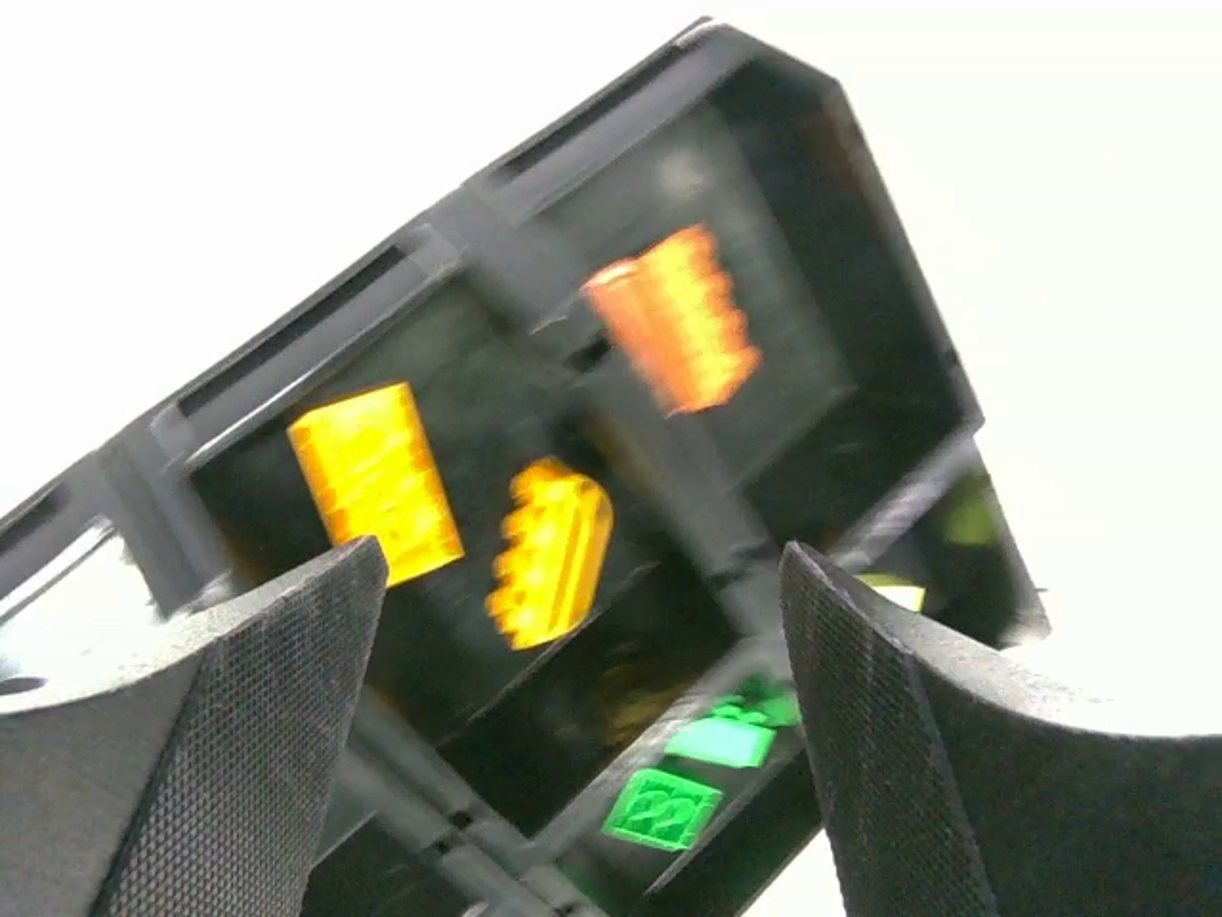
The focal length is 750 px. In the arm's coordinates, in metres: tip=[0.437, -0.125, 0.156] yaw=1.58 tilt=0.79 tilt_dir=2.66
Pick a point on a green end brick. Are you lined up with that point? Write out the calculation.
Green end brick: pixel (663, 810)
Spot straight below the gripper: (427, 439)
Error right in the picture ≈ 0.097 m
Error up in the picture ≈ -0.176 m
Picture right, in the arm's axes = (cos(yaw), sin(yaw)) = (cos(1.58), sin(1.58)) = (-0.009, 1.000)
Picture up, in the arm's axes = (-sin(yaw), cos(yaw)) = (-1.000, -0.009)
Move = error right × picture right + error up × picture up = 0.097 × (-0.009, 1.000) + (-0.176) × (-1.000, -0.009) = (0.175, 0.099) m
Goal = tip + move = (0.437, -0.125) + (0.175, 0.099) = (0.612, -0.026) m
Distance to move = √(0.175² + 0.099²) = 0.201 m
Lined up (within 0.02 m)? 0.201 ≥ 0.02, so no
